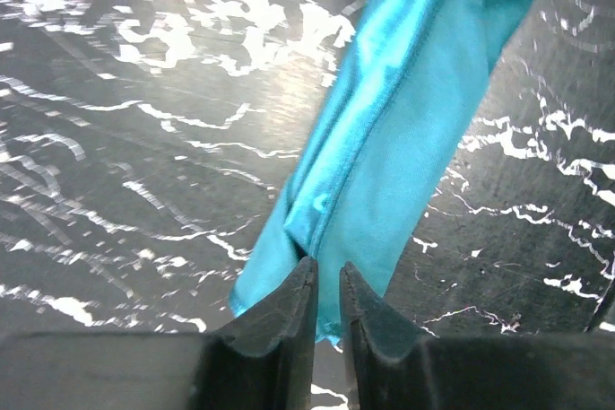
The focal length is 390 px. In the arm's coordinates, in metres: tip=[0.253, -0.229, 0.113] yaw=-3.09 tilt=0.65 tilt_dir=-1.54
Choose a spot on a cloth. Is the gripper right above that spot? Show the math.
Cloth: pixel (422, 54)
Spot straight below the gripper: (326, 220)
Error right in the picture ~ 0.051 m
Error up in the picture ~ 0.090 m
Picture right, in the arm's axes = (cos(yaw), sin(yaw)) = (cos(-3.09), sin(-3.09)) = (-0.999, -0.052)
Picture up, in the arm's axes = (-sin(yaw), cos(yaw)) = (0.052, -0.999)
Move = error right * picture right + error up * picture up = 0.051 * (-0.999, -0.052) + 0.090 * (0.052, -0.999) = (-0.046, -0.093) m
Goal = tip + move = (0.253, -0.229) + (-0.046, -0.093) = (0.207, -0.322) m
Distance to move = sqrt((-0.046)**2 + (-0.093)**2) = 0.104 m
Lined up (within 0.02 m)? 0.104 >= 0.02, so no
